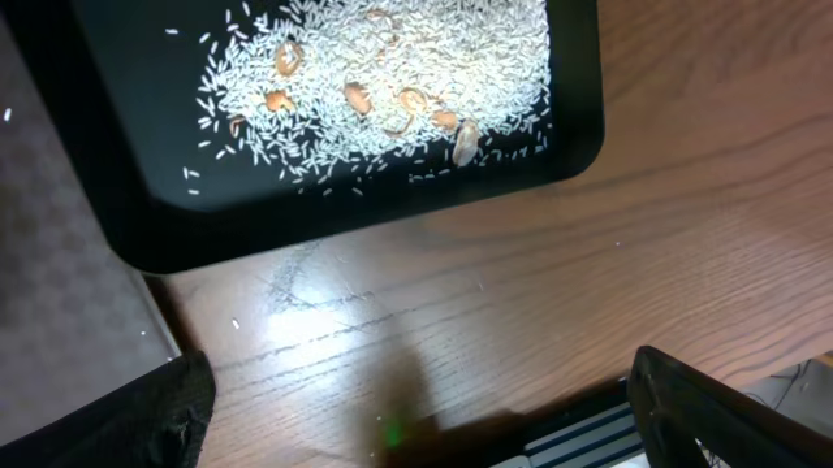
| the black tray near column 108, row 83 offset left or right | Left by 16.4 centimeters. |
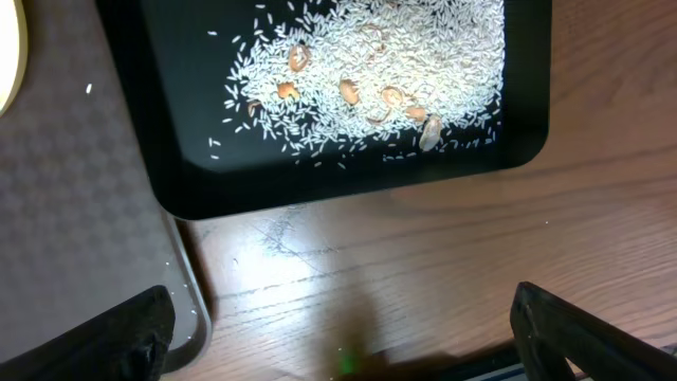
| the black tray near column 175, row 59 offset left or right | Left by 11.3 centimeters. |
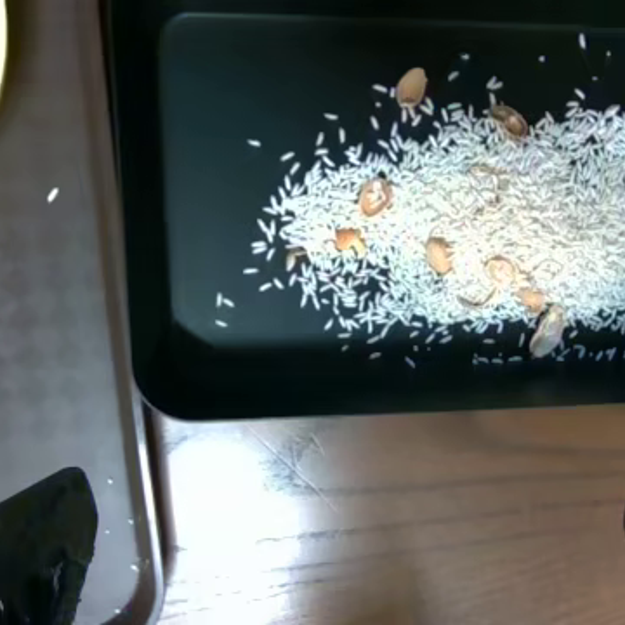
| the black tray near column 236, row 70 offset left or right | Left by 5.2 centimeters. |
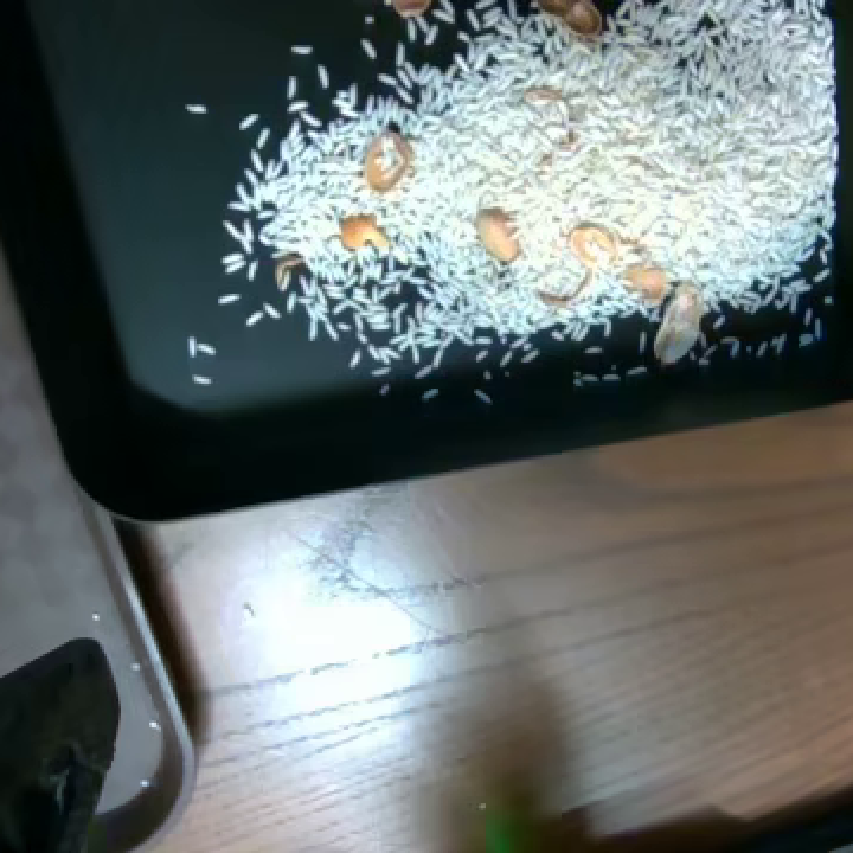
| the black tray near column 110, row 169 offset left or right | Left by 11.8 centimeters. |
